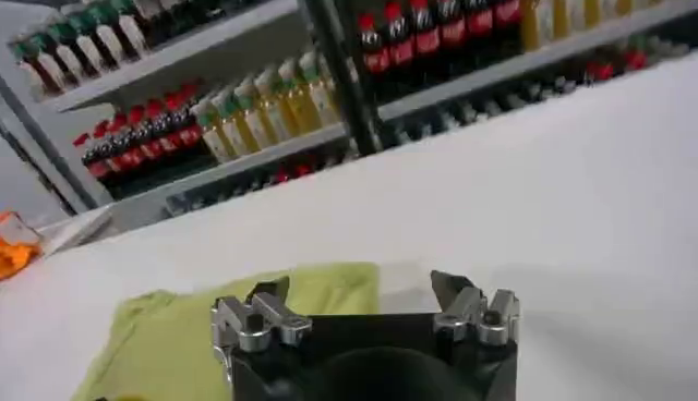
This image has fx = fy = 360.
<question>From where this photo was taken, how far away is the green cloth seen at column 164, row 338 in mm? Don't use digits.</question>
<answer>Three hundred fifty-seven millimetres.</answer>
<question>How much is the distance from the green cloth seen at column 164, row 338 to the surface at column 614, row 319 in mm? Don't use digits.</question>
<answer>Three hundred seventy-eight millimetres.</answer>
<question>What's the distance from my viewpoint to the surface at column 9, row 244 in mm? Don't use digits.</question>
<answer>Eight hundred twenty millimetres.</answer>
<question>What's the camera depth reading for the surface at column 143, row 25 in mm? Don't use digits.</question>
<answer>One thousand nineteen millimetres.</answer>
